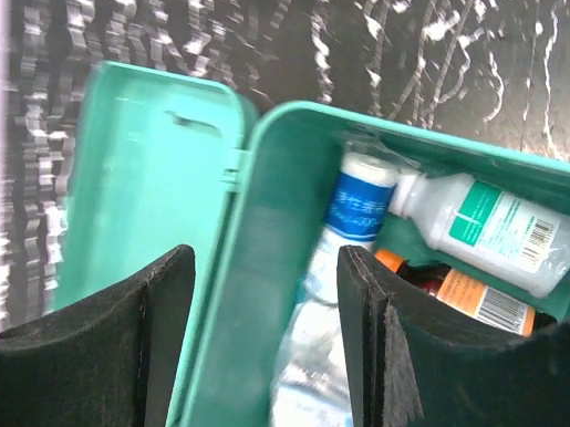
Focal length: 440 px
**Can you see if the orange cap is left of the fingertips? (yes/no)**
No

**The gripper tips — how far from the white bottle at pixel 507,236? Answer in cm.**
approx 13.2 cm

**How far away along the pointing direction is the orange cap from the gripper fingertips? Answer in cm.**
Approximately 5.7 cm.

